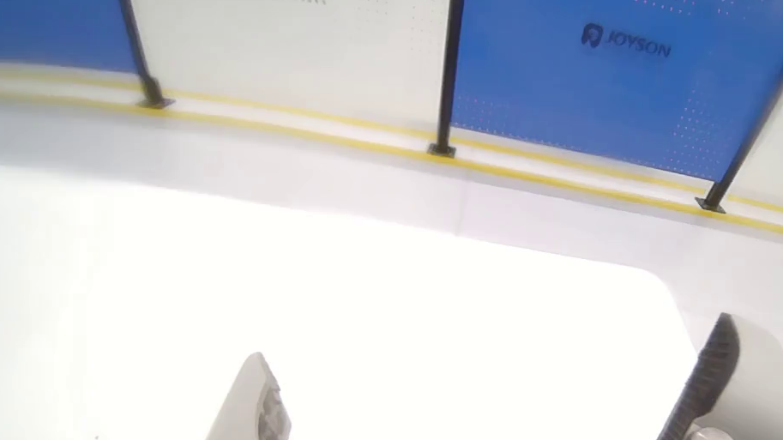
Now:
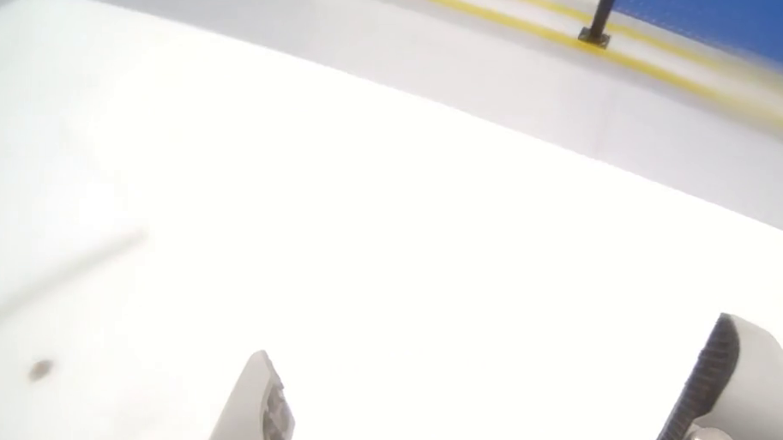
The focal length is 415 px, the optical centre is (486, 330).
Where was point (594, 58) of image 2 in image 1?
[443, 166]
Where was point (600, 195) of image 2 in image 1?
[360, 246]
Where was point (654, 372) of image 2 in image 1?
[398, 392]
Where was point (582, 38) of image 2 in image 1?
[431, 151]
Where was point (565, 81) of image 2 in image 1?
[421, 187]
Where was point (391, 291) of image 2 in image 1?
[98, 362]
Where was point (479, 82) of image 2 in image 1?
[339, 197]
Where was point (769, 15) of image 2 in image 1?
[580, 112]
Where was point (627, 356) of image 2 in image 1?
[368, 382]
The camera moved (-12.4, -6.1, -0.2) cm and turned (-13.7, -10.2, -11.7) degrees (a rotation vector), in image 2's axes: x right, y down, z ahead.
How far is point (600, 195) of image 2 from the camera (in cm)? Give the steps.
In image 1: (360, 246)
Lens distortion: small
Without the rotation = (360, 246) rotated by (13.7, 10.2, 11.7) degrees = (461, 122)
Parallax in x = 461 - 600 = -139 px
Pixels from centre = 461 - 486 = -25 px
Depth = (focal length * move right - pixels from centre * move ahead) / parallax = (415 * (-12.4) - (-25) * (-0.2)) / (-139) = (-5146 - 5) / (-139) = -5151 / (-139) = 37.1 cm
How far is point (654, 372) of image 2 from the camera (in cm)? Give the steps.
In image 1: (398, 392)
Lens distortion: small
Without the rotation = (398, 392) rotated by (13.7, 10.2, 11.7) degrees = (473, 281)
Parallax in x = 473 - 654 = -181 px
Pixels from centre = 473 - 486 = -13 px
Depth = (focal length * move right - pixels from centre * move ahead) / parallax = (415 * (-12.4) - (-13) * (-0.2)) / (-181) = (-5146 - 2.6) / (-181) = -5148.6 / (-181) = 28.4 cm
